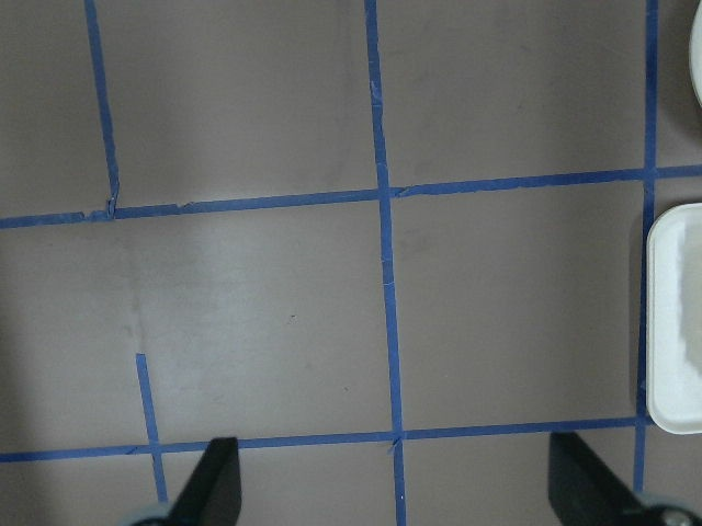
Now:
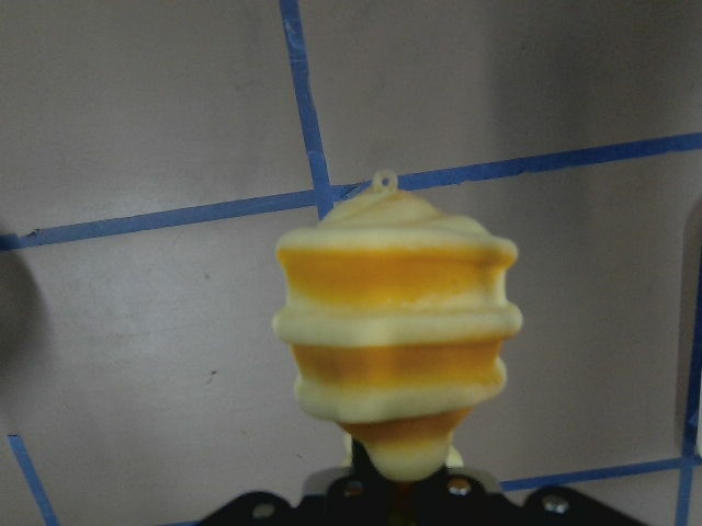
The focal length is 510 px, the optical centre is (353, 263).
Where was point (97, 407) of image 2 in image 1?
[205, 336]
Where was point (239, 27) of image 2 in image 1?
[342, 83]
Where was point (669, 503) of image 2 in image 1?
[629, 458]
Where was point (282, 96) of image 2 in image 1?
[364, 127]
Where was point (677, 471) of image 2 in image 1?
[633, 430]
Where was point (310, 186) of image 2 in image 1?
[376, 186]
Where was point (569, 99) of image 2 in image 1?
[548, 141]
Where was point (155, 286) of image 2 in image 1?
[262, 247]
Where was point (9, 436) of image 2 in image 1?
[137, 355]
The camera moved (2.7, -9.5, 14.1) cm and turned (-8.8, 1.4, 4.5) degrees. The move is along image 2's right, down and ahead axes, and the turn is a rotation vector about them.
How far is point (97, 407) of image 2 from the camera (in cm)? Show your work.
In image 1: (205, 336)
Lens distortion: small
With the camera's turn undone = (205, 336) rotated by (8.8, -1.4, -4.5) degrees = (196, 269)
Disparity in y = 269 - 407 = -138 px
Pixels from centre = 269 - 263 = 6 px
Depth = (focal length × move down - pixels from centre × move ahead) / disparity = (510 × (-9.5) - 6 × 14.1) / (-138) = (-4845 - 84.6) / (-138) = -4929.6 / (-138) = 35.7 cm
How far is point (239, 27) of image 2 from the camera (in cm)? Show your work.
In image 1: (342, 83)
Lens distortion: small
With the camera's turn undone = (342, 83) rotated by (8.8, -1.4, -4.5) degrees = (310, -9)
Disparity in x = 310 - 239 = 71 px
Pixels from centre = 310 - 353 = -43 px
Depth = (focal length × move right - pixels from centre × move ahead) / disparity = (510 × 2.7 - (-43) × 14.1) / 71 = (1377 - (-606.3)) / 71 = 1983.3 / 71 = 27.9 cm
